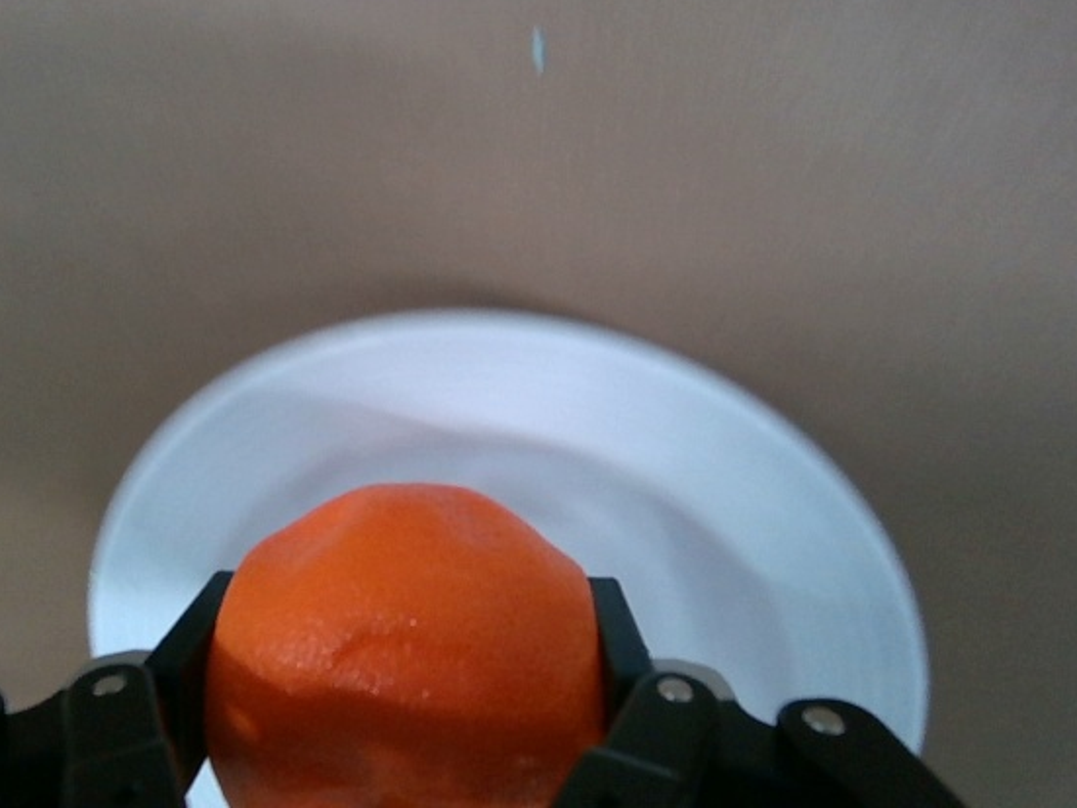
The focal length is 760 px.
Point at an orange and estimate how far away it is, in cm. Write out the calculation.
Location: (407, 660)
Edges: (212, 645), (597, 645)
Size in the image = 597 - 212 = 385 px
Physical size: about 6.4 cm
Distance = focal length * physical size / size in the image = 760 * 6.4 / 385 = 12.6 cm
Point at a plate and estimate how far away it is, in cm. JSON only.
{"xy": [759, 572], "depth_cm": 19.1}
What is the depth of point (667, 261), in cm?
18.5
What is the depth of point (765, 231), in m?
0.180
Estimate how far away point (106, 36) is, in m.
0.185
